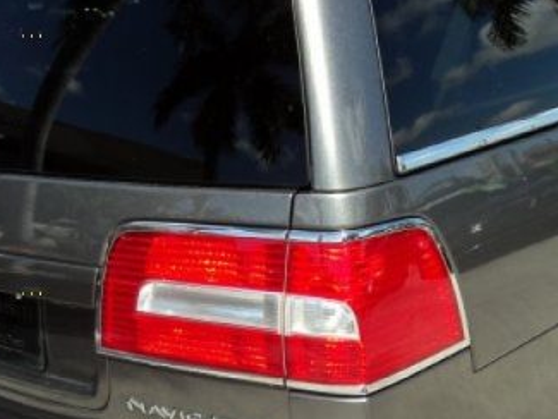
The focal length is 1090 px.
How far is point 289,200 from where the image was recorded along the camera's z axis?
1.83 m

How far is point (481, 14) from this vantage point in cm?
212

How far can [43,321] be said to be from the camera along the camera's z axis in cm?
221

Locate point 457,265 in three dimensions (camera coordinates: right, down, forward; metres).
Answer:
(0.32, 0.10, 1.93)

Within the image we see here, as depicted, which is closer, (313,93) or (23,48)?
(313,93)

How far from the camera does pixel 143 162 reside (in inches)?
79.3

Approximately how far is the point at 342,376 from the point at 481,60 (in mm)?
695

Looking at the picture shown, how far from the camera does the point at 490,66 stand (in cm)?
210

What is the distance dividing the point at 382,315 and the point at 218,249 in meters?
0.31

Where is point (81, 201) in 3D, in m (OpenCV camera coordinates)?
(-0.37, -0.01, 2.08)

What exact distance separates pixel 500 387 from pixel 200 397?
561 millimetres

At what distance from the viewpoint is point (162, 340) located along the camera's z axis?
78.1 inches

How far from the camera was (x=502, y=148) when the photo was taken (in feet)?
6.78

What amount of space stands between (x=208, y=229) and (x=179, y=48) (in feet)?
1.13

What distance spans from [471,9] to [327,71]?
0.43 meters

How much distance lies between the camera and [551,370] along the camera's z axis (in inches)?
84.3

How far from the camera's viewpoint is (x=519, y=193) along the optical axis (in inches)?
81.3

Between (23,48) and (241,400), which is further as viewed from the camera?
(23,48)

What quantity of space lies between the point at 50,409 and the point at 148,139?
0.65m

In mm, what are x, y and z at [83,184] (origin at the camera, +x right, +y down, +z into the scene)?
(-367, -47, 2085)
